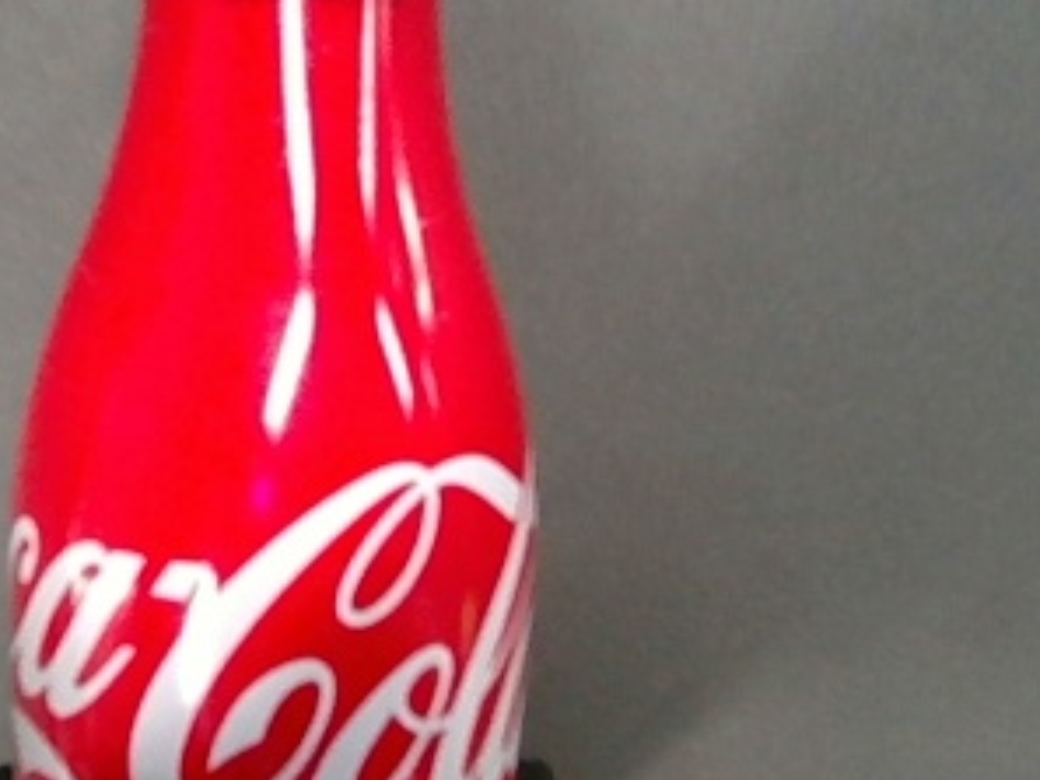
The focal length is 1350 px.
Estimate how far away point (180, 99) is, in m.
0.108
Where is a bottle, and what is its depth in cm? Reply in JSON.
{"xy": [271, 533], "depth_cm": 10.4}
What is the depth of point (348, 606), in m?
0.105
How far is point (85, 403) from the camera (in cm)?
10.9
